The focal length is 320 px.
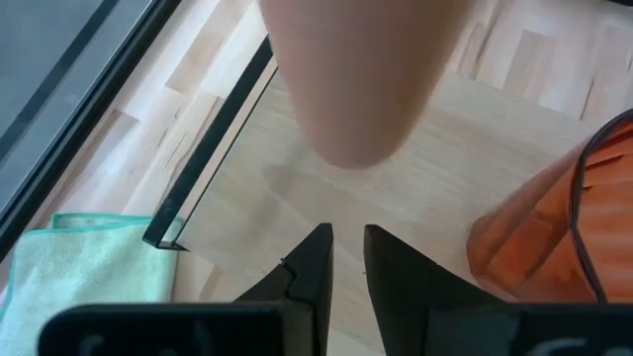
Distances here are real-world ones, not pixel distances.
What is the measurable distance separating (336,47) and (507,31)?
417 mm

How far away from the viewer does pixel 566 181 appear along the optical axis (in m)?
0.101

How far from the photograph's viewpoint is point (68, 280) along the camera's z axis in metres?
0.350

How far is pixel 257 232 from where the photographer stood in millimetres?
217

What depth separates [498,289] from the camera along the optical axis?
16.0 centimetres

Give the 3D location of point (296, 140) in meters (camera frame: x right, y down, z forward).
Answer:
(-0.017, -0.029, 0.233)

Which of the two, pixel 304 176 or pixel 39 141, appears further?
pixel 39 141

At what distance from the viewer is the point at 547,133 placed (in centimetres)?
22.4

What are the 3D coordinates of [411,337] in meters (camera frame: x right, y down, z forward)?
(0.019, 0.032, 0.065)

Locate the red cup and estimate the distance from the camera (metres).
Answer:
[554,227], 0.106 metres

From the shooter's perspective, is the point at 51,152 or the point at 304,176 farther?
the point at 51,152

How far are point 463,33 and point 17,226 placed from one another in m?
0.601

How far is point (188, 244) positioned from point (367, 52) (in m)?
0.175

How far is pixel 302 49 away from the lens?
0.115 m

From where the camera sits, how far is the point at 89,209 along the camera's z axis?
383 millimetres

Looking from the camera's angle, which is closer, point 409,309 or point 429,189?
point 409,309

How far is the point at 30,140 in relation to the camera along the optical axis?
1.324 feet

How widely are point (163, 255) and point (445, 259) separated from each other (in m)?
0.297
